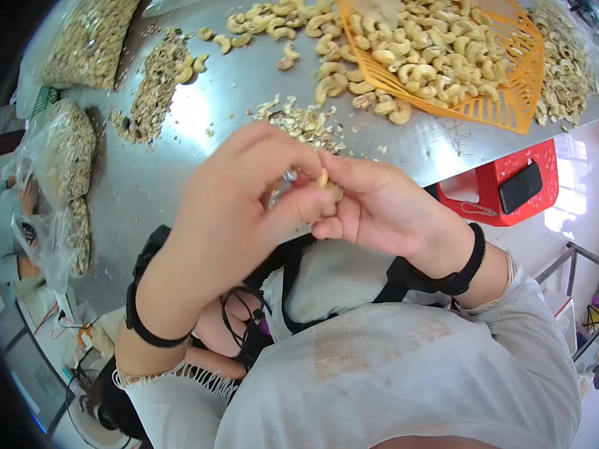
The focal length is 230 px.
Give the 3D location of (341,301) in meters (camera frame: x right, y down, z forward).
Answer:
(0.047, 0.090, 0.254)

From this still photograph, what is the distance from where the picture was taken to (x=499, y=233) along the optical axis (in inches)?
35.64

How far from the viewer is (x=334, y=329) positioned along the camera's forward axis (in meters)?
0.207

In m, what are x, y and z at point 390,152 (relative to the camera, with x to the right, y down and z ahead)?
(0.088, -0.072, 0.206)

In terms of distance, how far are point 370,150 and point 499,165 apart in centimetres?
41.4

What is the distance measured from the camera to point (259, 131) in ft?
0.390

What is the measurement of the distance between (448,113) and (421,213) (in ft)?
0.292

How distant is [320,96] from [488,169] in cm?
45.4

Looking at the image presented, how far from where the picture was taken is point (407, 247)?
0.549ft

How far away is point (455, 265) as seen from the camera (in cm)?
16.5

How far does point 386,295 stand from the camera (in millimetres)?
245

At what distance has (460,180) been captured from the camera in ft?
2.822

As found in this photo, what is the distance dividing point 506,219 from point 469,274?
1.339 ft

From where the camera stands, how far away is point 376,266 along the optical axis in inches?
10.25

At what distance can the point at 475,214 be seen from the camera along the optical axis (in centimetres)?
49.1

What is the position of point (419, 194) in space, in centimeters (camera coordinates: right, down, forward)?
(8.5, -2.2, 14.8)
